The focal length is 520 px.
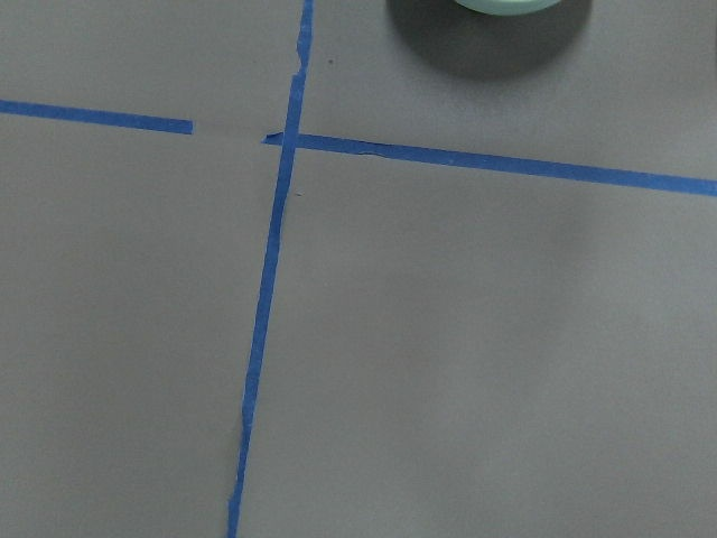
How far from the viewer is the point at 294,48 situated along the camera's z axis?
14.28 inches

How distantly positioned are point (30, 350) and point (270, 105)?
0.25 m

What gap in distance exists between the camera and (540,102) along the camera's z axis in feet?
1.13

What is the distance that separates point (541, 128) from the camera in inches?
13.50

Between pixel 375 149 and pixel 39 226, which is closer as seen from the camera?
pixel 375 149

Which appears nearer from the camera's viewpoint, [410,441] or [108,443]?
[410,441]

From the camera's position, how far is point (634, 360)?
33.4 centimetres

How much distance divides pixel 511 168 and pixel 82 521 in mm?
394

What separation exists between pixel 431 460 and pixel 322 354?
102 millimetres

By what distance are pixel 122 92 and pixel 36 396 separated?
0.759ft

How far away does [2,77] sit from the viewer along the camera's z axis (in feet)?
1.27

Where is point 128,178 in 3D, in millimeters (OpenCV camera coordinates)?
(-167, -64, 374)

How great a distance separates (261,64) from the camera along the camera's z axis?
0.36m

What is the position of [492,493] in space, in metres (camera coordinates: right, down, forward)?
(0.087, 0.149, 0.342)

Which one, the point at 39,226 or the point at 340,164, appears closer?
the point at 340,164

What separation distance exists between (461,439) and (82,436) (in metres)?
0.27

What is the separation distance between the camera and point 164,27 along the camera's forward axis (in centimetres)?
37.4

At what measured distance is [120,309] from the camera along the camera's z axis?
1.225ft

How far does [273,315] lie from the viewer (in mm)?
361

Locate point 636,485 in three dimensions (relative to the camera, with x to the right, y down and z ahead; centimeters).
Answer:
(17.8, 14.0, 33.2)

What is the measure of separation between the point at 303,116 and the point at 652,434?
313mm
